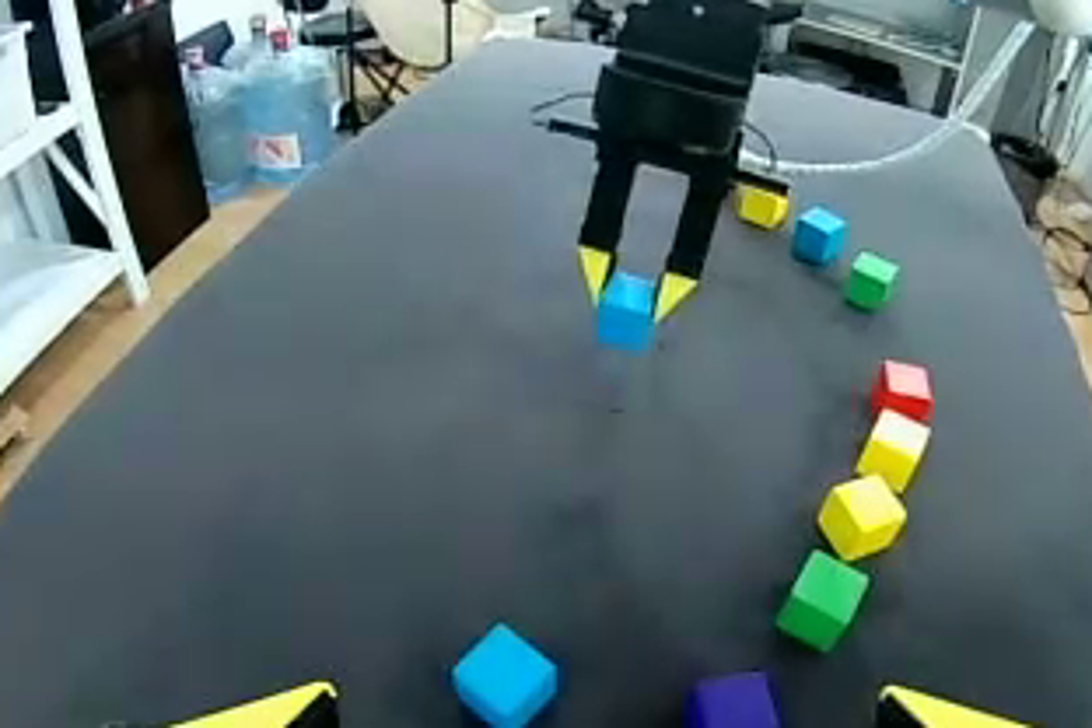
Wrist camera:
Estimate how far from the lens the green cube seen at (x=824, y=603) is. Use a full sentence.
The green cube seen at (x=824, y=603) has a depth from the camera of 12.4in.

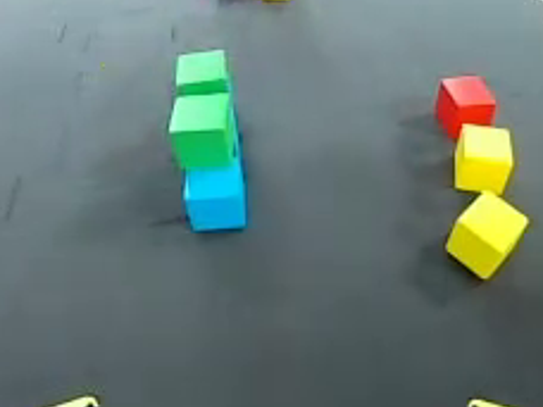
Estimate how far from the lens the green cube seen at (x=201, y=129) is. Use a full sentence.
The green cube seen at (x=201, y=129) has a depth from the camera of 10.1in.

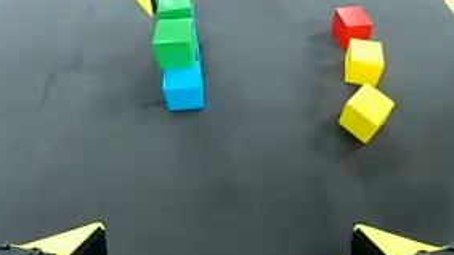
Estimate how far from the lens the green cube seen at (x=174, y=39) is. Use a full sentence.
The green cube seen at (x=174, y=39) has a depth from the camera of 10.1in.

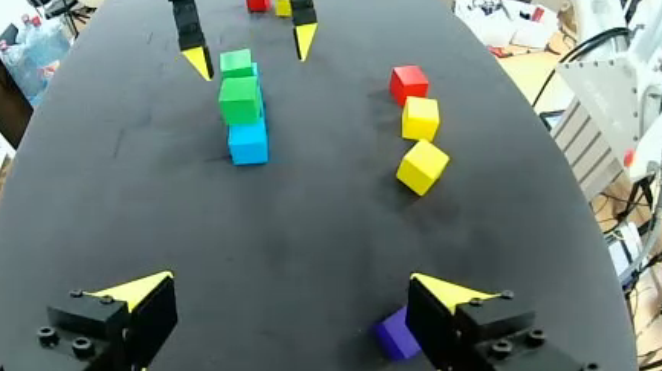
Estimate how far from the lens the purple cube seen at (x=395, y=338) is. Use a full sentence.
The purple cube seen at (x=395, y=338) has a depth from the camera of 6.7in.

